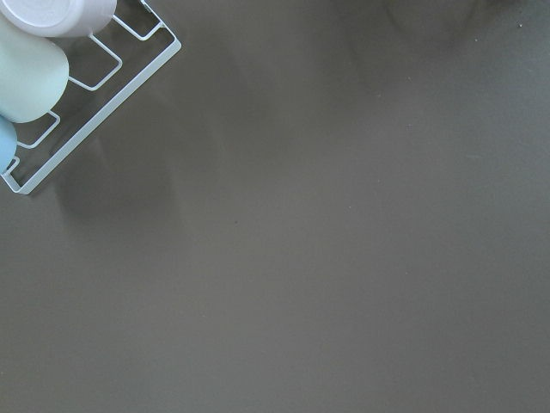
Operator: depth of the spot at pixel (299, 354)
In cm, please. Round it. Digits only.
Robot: 36
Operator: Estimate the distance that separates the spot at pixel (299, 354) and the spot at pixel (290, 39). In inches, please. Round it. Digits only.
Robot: 12
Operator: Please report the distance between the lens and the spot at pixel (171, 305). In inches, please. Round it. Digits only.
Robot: 15
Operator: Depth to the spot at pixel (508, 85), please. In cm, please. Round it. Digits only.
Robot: 36
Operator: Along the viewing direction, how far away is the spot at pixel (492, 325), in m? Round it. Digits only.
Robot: 0.34
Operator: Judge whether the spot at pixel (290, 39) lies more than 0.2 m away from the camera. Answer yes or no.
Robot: yes
